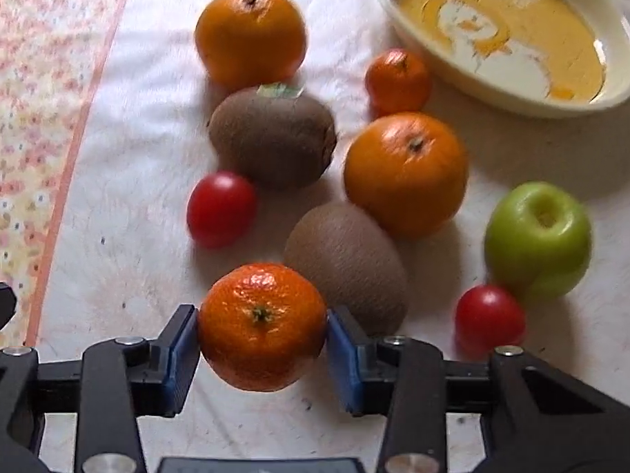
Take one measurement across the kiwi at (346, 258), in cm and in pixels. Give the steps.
Real size ≈ 6.0 cm
Endpoints: (303, 217), (405, 316)
Size in the image = √((405 - 303)² + (316 - 217)²) = 142 px
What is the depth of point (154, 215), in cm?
25.0
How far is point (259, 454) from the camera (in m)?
0.19
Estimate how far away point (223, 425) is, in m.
0.20
